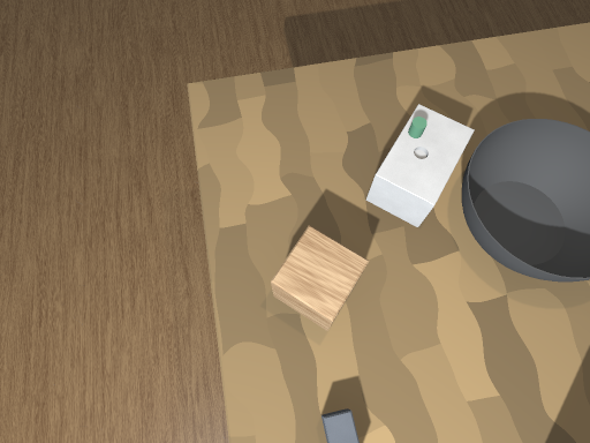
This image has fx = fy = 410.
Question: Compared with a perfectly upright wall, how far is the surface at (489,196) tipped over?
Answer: about 90 degrees

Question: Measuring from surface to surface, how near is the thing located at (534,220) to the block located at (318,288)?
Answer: about 10 cm

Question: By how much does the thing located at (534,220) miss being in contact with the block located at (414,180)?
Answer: about 1 cm

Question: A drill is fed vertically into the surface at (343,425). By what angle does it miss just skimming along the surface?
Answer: about 90 degrees

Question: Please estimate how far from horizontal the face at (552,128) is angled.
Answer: about 83 degrees

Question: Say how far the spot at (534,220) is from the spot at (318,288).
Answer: about 26 cm

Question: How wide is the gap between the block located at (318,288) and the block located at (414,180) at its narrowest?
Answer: about 8 cm

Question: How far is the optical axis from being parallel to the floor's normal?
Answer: about 22 degrees

